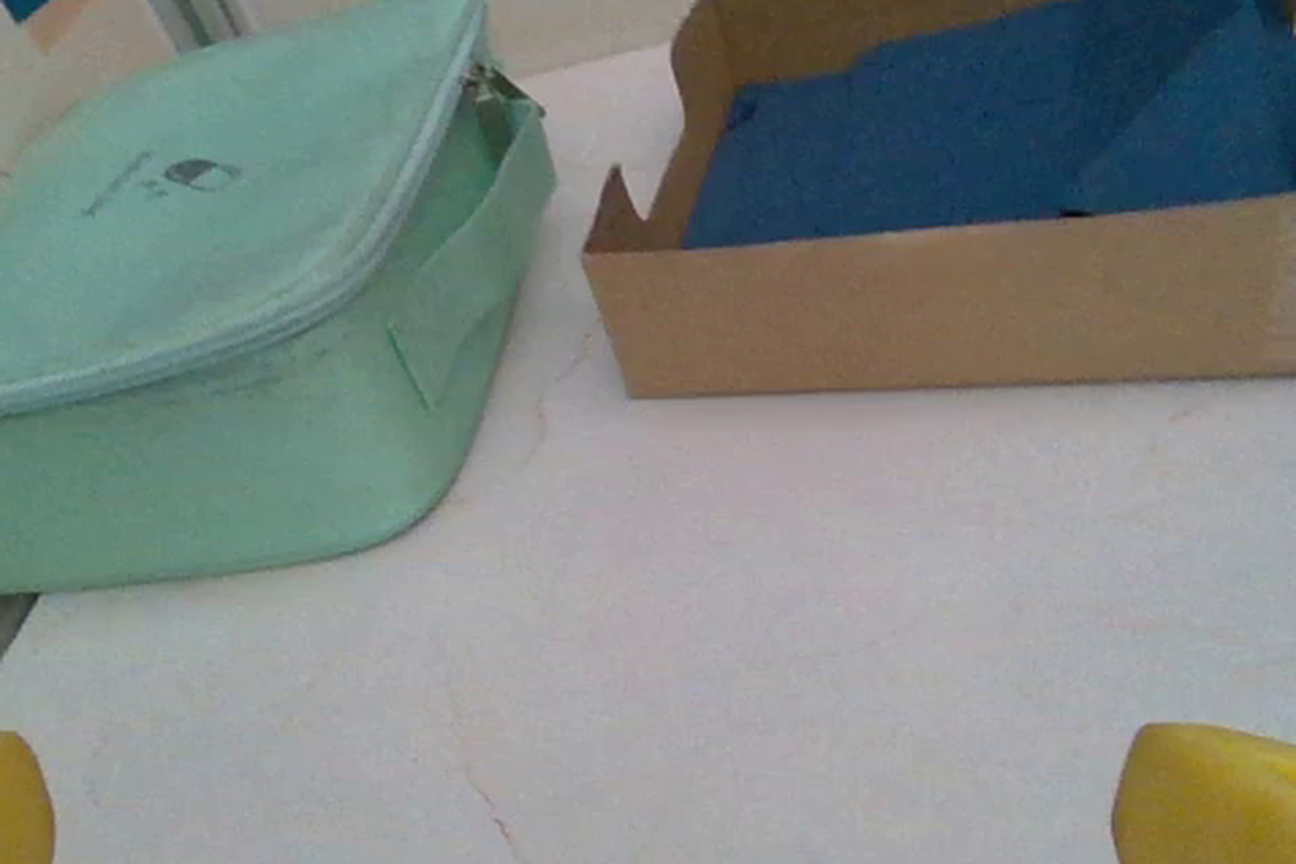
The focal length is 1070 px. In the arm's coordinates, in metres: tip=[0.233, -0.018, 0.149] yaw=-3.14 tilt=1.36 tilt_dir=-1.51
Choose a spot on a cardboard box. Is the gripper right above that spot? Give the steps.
Cardboard box: at (1256, 286)
Going straight down, the gripper lands: below the picture
Error right in the picture: about 0.145 m
Error up in the picture: about 0.169 m
Picture right, in the arm's axes = (cos(yaw), sin(yaw)) = (cos(-3.14), sin(-3.14)) = (-1.000, -0.002)
Picture up, in the arm's axes = (-sin(yaw), cos(yaw)) = (0.002, -1.000)
Move = error right * picture right + error up * picture up = 0.145 * (-1.000, -0.002) + 0.169 * (0.002, -1.000) = (-0.145, -0.169) m
New position = tip + move = (0.233, -0.018) + (-0.145, -0.169) = (0.088, -0.187) m
Length of the move = sqrt((-0.145)^2 + (-0.169)^2) = 0.223 m
Lined up (within 0.02 m)? 0.223 >= 0.02, so no
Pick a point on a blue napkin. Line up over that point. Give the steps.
Blue napkin: at (1166, 88)
Going straight down, the gripper lands: below the picture
Error right in the picture: about 0.153 m
Error up in the picture: about 0.239 m
Picture right, in the arm's axes = (cos(yaw), sin(yaw)) = (cos(-3.14), sin(-3.14)) = (-1.000, -0.002)
Picture up, in the arm's axes = (-sin(yaw), cos(yaw)) = (0.002, -1.000)
Move = error right * picture right + error up * picture up = 0.153 * (-1.000, -0.002) + 0.239 * (0.002, -1.000) = (-0.153, -0.239) m
New position = tip + move = (0.233, -0.018) + (-0.153, -0.239) = (0.080, -0.257) m
Length of the move = sqrt((-0.153)^2 + (-0.239)^2) = 0.284 m
Already lined up (within 0.02 m)? 0.284 >= 0.02, so no
